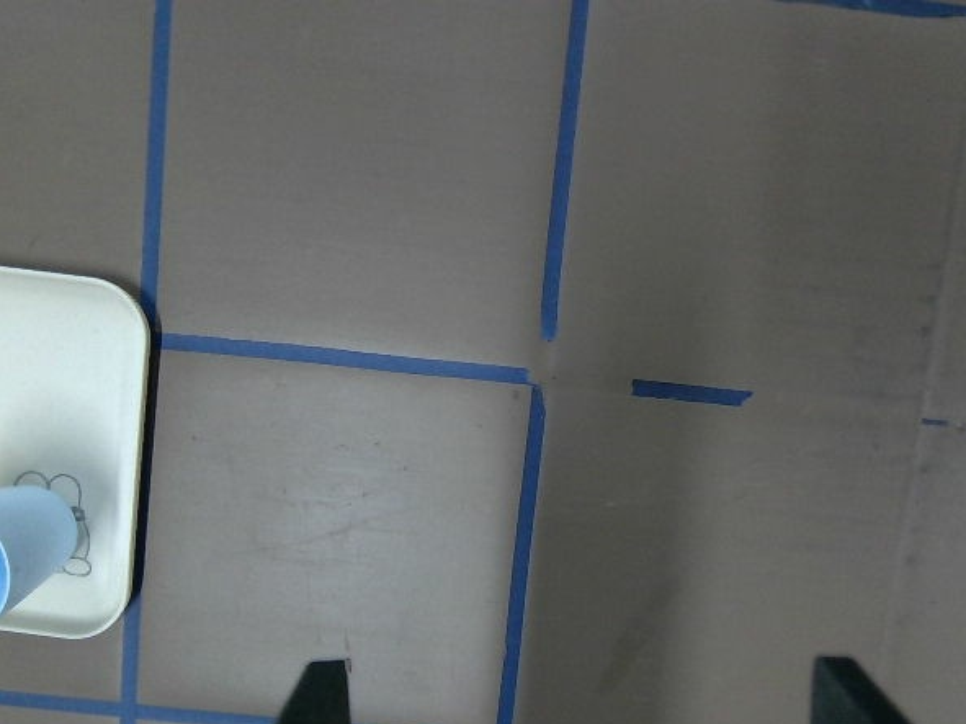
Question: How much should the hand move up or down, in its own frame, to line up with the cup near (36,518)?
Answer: You'd move 0.040 m down.

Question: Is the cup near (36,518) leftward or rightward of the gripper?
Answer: Left for the cup near (36,518).

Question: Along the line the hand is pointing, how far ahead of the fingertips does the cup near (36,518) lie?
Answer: 0.265 m or so.

